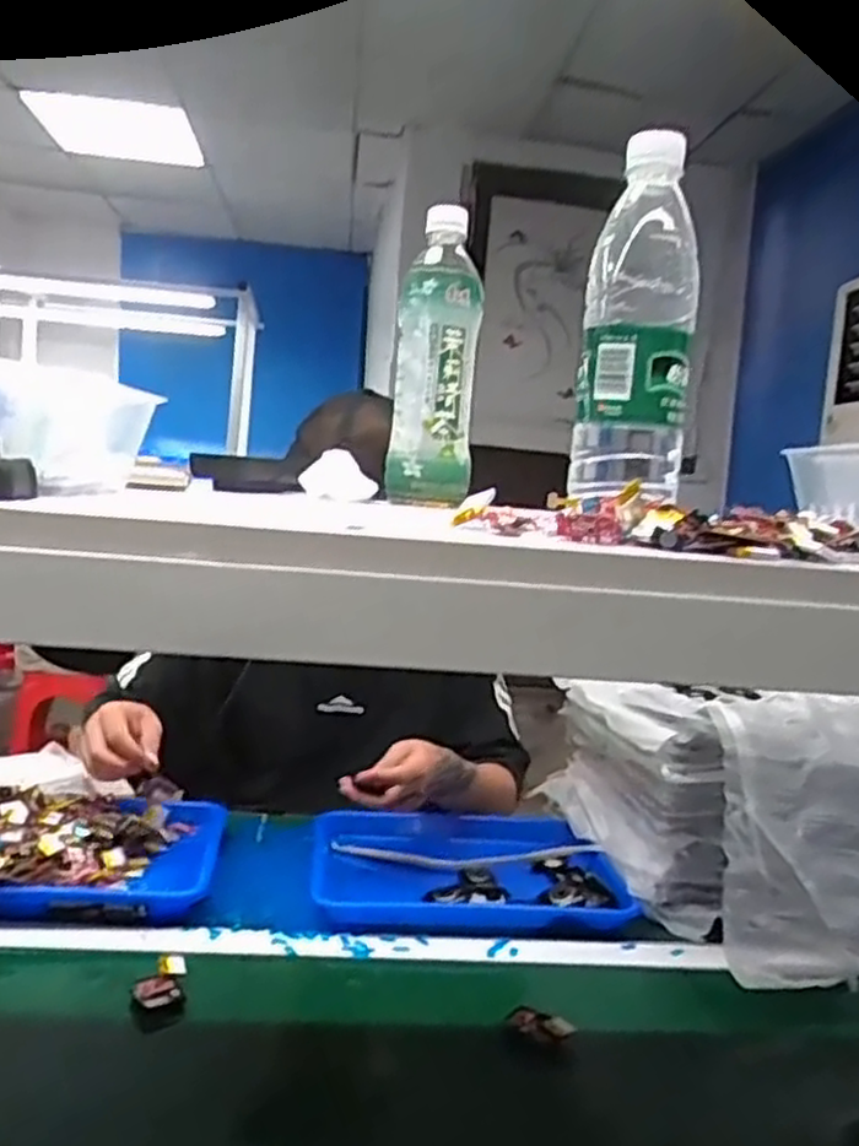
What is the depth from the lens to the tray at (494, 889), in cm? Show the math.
Edges: (310, 877), (626, 887)
Real size across the view ≈ 32.7 cm
Size in the image = sqrt((626 - 310)^2 + (887 - 877)^2) = 316 px
Focal length ≈ 910 px
Depth = focal length * real size / size in the image = 910 * 32.7 / 316 = 94.2 cm
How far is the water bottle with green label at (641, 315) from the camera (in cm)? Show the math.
Edges: (655, 129), (619, 492)
Real size across the view ≈ 20.1 cm
Size in the image = sqrt((655 - 619)^2 + (492 - 129)^2) = 365 px
Depth = focal length * real size / size in the image = 910 * 20.1 / 365 = 50.1 cm
